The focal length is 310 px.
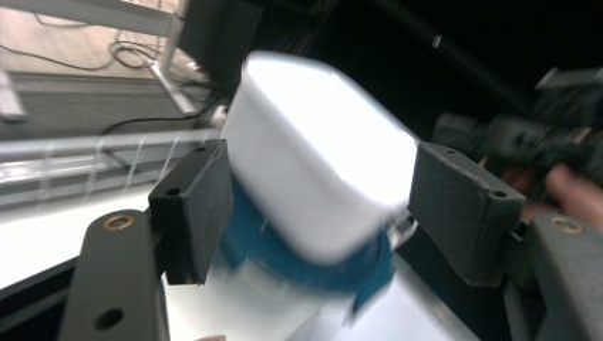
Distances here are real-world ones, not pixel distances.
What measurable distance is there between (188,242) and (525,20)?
4.472 ft

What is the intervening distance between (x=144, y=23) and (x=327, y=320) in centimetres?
181.1

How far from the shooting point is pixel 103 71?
175.4cm

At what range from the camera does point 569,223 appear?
0.230ft

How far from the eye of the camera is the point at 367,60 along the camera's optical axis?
133.2cm

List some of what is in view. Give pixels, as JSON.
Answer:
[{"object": "container", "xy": [320, 176]}]

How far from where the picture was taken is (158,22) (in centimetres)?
171.6

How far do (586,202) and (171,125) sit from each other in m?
1.801

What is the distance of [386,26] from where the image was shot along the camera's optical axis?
126.6 cm

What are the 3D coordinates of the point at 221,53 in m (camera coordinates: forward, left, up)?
(1.922, 0.503, 0.734)

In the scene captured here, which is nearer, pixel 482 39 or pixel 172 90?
pixel 482 39

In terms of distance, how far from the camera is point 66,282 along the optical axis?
0.211 feet

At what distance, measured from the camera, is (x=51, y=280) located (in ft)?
0.206

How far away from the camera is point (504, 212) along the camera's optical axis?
76 mm

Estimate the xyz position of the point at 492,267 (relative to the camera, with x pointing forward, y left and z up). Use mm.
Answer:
(82, -51, -26)

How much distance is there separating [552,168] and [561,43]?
1107 millimetres

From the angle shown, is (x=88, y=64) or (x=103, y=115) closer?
(x=103, y=115)

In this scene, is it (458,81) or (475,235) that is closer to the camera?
(475,235)
